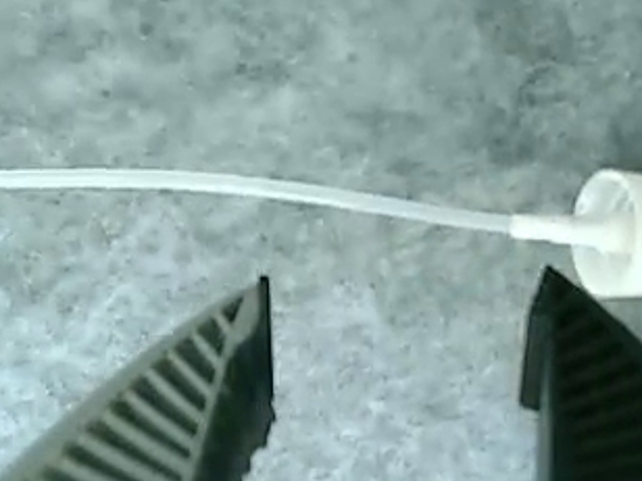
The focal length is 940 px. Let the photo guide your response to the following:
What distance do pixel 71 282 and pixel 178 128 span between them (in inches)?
1.53

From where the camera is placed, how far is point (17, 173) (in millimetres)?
167

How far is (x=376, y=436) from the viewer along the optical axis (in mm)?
207

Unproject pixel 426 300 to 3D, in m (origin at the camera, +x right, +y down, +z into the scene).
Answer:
(0.021, 0.012, 0.186)

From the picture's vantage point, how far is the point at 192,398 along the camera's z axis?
0.354 ft

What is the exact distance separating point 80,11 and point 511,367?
0.366 feet

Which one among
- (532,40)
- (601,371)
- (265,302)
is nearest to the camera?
(601,371)

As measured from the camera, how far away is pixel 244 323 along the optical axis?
0.401ft

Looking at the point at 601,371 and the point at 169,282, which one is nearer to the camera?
the point at 601,371

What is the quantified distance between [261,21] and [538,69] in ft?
0.158

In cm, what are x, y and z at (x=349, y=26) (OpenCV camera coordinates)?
(0.5, -3.5, 15.4)

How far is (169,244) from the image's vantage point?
176 mm

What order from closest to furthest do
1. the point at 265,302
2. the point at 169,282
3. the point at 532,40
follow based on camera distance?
the point at 265,302
the point at 532,40
the point at 169,282

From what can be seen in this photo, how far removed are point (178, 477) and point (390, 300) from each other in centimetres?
9.4

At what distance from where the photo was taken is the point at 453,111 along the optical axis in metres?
0.163

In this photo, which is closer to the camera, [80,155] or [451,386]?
[80,155]

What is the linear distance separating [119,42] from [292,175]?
0.038 metres

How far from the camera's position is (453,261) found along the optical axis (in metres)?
0.181

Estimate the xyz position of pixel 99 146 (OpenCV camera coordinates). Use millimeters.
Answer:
(-38, -16, 164)

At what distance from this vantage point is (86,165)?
0.546 ft

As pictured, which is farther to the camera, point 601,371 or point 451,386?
point 451,386

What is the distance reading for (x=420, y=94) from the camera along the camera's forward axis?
16.1 cm

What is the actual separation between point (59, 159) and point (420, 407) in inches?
3.59
